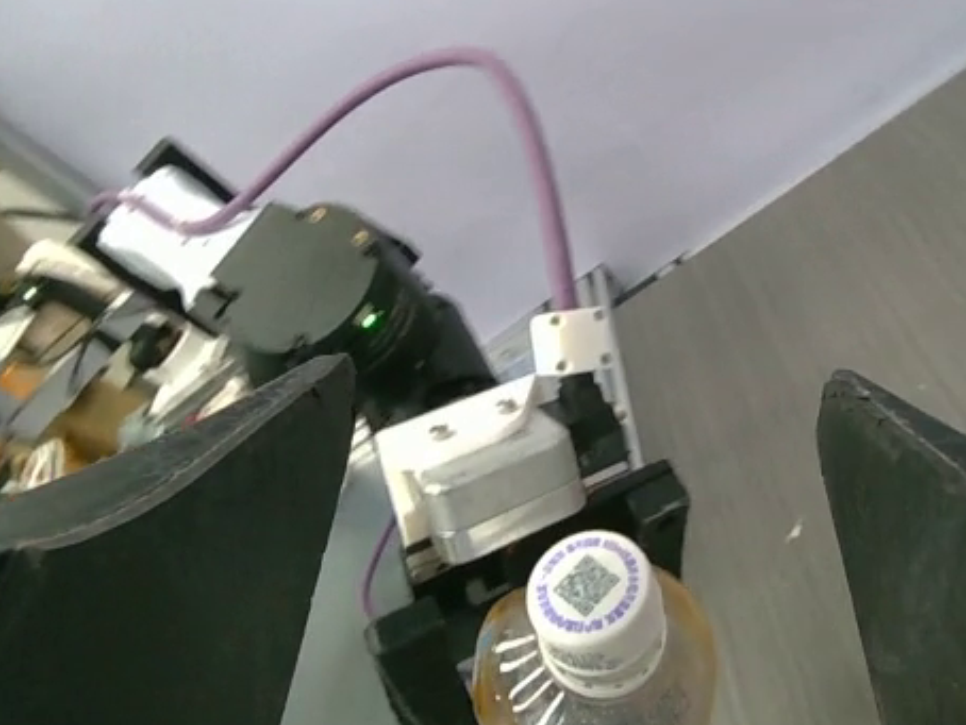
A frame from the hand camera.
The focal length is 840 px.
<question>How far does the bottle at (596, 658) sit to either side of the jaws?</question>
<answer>0.3 centimetres right</answer>
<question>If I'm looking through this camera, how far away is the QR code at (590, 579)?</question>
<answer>19.4 centimetres</answer>
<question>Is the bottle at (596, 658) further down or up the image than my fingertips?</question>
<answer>down</answer>
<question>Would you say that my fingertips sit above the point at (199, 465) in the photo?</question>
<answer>yes</answer>
